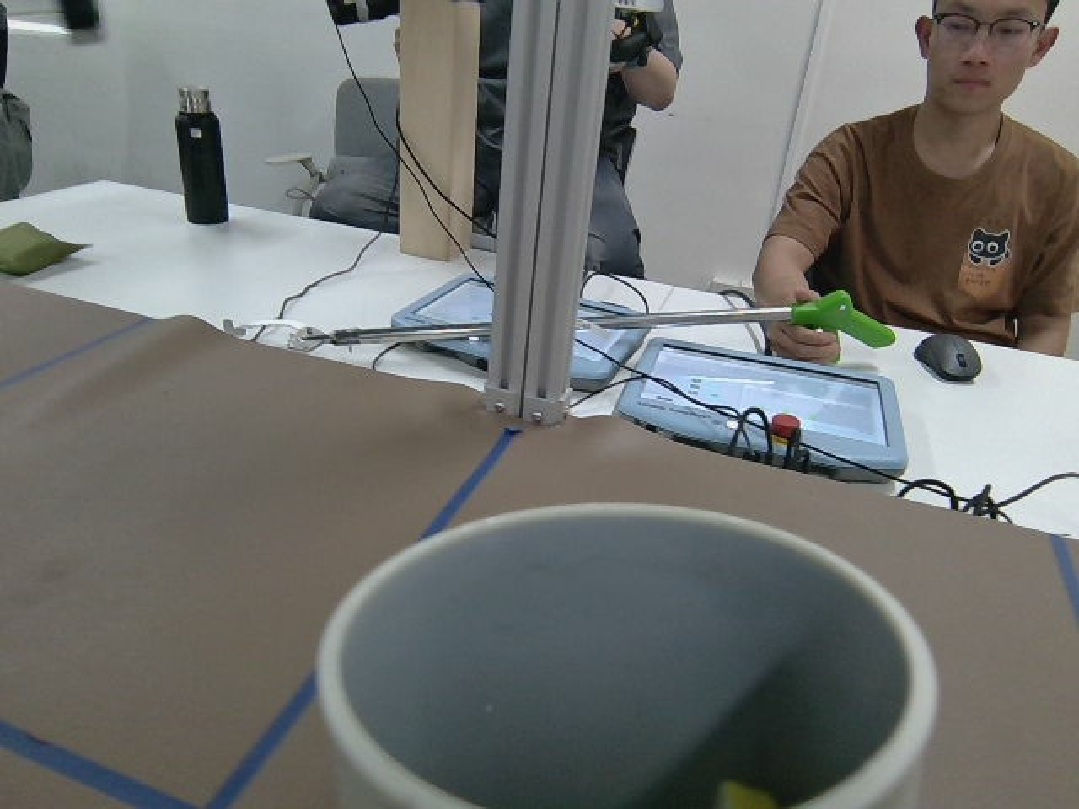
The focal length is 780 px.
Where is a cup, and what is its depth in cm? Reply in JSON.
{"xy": [597, 656], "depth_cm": 15.4}
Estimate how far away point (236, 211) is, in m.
1.477
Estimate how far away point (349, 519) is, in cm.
50.8
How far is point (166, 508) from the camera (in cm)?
50.3
